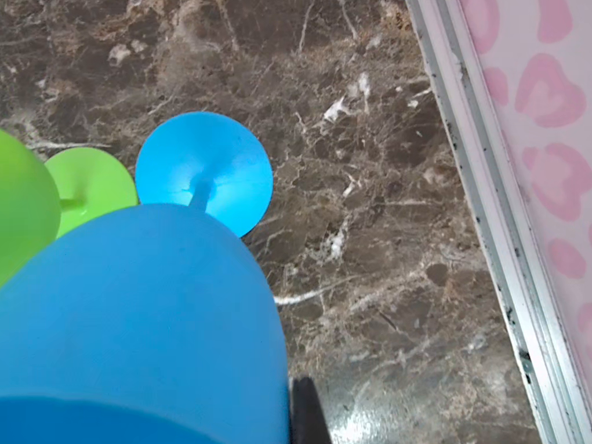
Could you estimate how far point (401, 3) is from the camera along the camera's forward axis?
27.8 centimetres

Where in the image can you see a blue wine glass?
(104,341)

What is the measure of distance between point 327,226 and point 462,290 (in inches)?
4.38

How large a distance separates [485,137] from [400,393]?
0.692 feet

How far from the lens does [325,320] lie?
0.293 meters

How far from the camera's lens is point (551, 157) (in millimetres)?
306

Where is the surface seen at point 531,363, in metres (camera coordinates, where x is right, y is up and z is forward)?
(0.187, -0.103, 0.328)

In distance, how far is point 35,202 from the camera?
0.145 metres

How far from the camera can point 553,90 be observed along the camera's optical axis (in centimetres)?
28.0

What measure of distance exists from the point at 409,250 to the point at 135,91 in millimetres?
226

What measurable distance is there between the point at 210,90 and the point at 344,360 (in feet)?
0.681

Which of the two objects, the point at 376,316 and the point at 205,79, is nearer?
the point at 205,79

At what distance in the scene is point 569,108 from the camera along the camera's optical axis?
275 millimetres

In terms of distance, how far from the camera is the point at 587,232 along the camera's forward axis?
0.997 feet

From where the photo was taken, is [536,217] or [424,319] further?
[536,217]

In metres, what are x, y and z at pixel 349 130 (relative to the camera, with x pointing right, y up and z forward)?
(0.039, 0.064, 0.282)

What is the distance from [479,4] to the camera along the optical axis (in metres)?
0.314
